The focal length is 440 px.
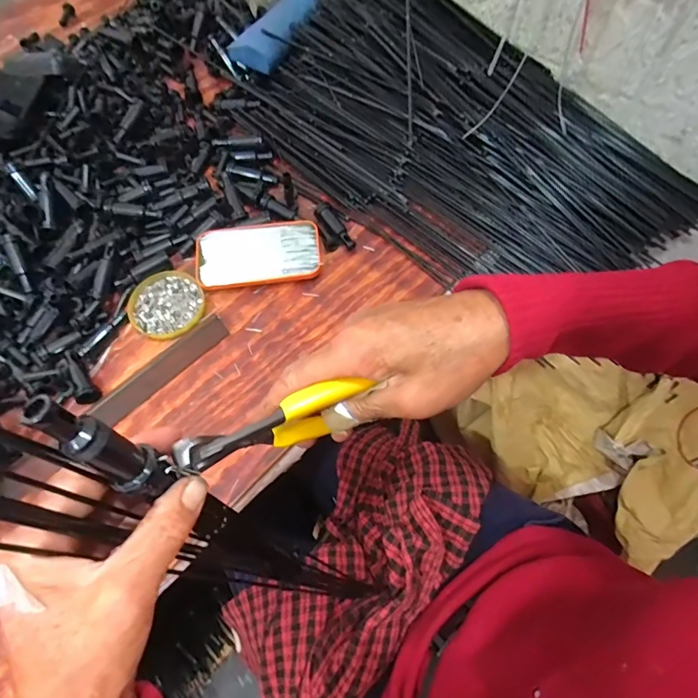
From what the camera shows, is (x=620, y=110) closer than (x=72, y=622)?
No

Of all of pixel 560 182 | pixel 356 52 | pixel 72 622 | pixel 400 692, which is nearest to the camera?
pixel 72 622

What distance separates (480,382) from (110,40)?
0.800 metres

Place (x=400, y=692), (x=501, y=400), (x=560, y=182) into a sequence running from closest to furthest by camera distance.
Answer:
(x=400, y=692)
(x=560, y=182)
(x=501, y=400)

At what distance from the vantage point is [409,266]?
52.2 cm

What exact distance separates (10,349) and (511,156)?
630 mm

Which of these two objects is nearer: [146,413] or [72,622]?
[72,622]

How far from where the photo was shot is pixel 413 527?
52.5 centimetres

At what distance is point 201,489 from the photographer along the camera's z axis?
233mm

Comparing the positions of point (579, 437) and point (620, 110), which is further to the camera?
point (579, 437)

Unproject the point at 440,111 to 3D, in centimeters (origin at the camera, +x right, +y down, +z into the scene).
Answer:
(11.6, -30.2, 55.7)

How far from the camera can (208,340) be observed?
490 millimetres

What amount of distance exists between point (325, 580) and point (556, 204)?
1.774 feet

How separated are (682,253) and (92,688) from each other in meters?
0.764

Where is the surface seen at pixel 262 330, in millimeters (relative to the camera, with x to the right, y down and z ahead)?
(-98, -21, 497)

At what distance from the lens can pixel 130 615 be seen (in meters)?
0.189

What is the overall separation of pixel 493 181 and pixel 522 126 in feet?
0.262

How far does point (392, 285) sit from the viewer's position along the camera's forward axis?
0.516 m

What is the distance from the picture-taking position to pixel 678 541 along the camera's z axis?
0.637 meters

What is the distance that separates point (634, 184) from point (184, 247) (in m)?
0.548

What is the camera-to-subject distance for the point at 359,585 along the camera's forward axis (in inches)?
21.13

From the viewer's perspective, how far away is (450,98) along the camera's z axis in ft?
1.829

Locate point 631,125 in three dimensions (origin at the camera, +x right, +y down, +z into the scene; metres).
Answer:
(0.354, -0.281, 0.550)
